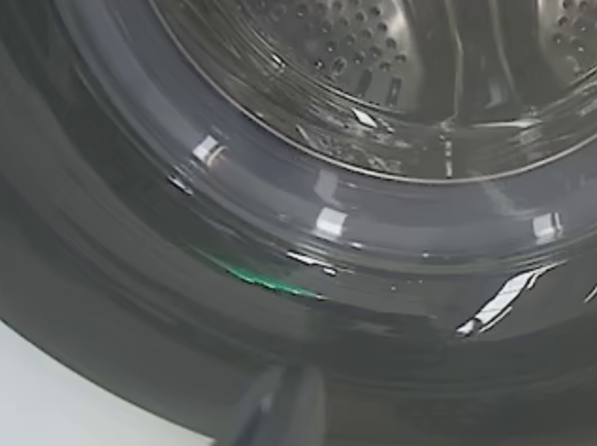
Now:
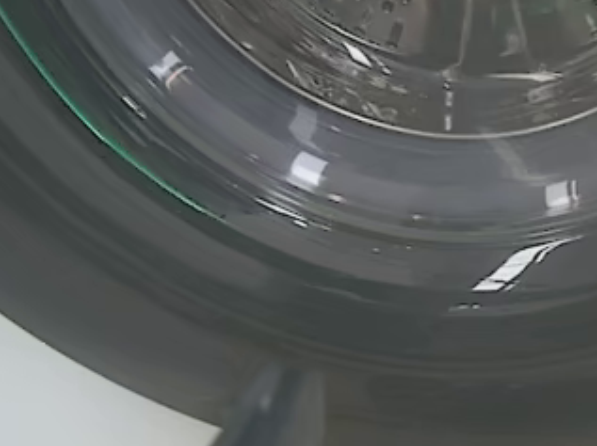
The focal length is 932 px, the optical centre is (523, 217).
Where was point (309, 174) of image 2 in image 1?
[332, 226]
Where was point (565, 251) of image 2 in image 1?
[553, 275]
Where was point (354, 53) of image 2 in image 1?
[360, 115]
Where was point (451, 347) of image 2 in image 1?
[466, 368]
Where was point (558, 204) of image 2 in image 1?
[544, 234]
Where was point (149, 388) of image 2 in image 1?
[201, 422]
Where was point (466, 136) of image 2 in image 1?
[462, 180]
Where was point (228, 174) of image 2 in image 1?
[263, 233]
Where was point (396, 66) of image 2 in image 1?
[398, 124]
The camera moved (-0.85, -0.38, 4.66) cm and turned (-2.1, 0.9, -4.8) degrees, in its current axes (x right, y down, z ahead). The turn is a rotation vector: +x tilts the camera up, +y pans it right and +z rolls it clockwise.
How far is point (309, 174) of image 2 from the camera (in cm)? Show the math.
Same point in image 1: (332, 226)
Lens distortion: small
Corrected for the turn = (332, 226) rotated by (2.1, -0.9, 4.8) degrees = (318, 175)
Shift in x = 318 - 309 = 9 px, too small to triangulate
Estimated depth ≈ 37.7 cm
